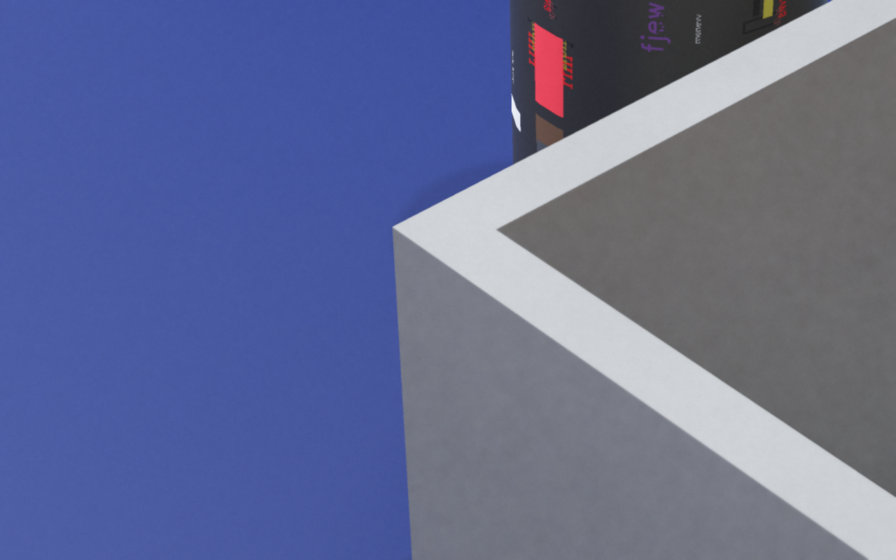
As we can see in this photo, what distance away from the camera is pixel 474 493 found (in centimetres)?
37.4

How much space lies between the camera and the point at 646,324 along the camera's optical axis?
0.394 metres

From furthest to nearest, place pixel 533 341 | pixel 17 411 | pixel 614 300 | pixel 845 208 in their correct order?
pixel 17 411 → pixel 845 208 → pixel 614 300 → pixel 533 341

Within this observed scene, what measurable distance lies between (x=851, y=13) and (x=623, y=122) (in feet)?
0.165

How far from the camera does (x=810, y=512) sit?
0.307 m

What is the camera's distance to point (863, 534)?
0.995 ft

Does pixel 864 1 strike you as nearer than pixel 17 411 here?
Yes

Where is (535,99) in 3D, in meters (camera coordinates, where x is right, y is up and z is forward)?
(0.017, 0.034, 0.459)

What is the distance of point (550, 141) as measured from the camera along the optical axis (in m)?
0.460

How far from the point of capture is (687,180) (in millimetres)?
383

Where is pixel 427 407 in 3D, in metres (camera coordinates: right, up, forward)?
(-0.003, -0.020, 0.374)

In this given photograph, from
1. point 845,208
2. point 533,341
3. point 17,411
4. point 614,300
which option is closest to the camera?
point 533,341

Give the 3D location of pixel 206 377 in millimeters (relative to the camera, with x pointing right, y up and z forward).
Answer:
(-52, -21, 520)

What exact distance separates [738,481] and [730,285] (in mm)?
94

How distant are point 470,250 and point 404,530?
0.455ft

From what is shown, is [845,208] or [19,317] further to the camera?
[19,317]

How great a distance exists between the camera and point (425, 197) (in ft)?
1.872

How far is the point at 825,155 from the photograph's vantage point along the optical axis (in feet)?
1.331

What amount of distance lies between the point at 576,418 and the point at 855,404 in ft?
0.409

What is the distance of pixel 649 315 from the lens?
39.4 centimetres

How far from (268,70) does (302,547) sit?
0.177m

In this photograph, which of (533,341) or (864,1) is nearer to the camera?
(533,341)

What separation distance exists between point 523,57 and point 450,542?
11.1 cm
